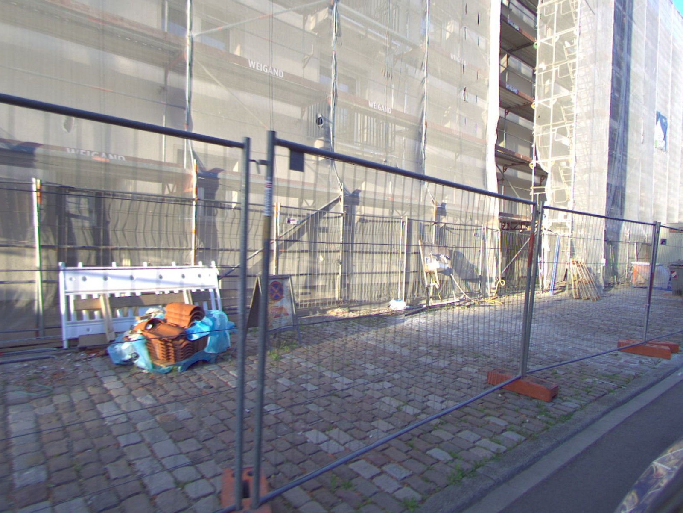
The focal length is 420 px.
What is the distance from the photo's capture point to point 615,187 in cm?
1972

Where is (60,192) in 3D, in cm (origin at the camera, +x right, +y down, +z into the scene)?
(-503, -110, 738)

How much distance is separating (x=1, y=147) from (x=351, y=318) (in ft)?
18.9

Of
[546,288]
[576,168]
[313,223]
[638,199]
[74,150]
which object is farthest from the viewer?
[638,199]

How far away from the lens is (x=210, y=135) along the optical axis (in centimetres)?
198

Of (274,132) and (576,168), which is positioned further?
(576,168)

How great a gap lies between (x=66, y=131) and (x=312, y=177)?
5.12 m

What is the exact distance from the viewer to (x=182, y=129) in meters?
1.89

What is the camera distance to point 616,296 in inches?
568

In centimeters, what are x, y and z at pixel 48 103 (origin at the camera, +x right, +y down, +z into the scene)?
(-110, -55, 154)

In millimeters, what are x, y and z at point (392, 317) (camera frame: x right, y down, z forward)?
(992, 1152, 8378)

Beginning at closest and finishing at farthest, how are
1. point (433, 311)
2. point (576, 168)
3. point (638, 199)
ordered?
1. point (433, 311)
2. point (576, 168)
3. point (638, 199)

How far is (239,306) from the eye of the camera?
6.99 meters

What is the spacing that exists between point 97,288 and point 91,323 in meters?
0.44

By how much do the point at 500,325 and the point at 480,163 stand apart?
8.41m

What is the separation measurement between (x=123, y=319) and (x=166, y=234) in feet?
8.27

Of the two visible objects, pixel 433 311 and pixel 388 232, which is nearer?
pixel 433 311

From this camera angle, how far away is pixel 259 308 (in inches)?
231

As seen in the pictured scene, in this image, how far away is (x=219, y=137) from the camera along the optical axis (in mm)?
2024

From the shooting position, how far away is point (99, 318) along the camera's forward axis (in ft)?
17.4

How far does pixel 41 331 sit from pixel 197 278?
2.07 metres

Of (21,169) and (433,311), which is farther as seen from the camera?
(433,311)

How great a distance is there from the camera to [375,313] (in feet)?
27.7
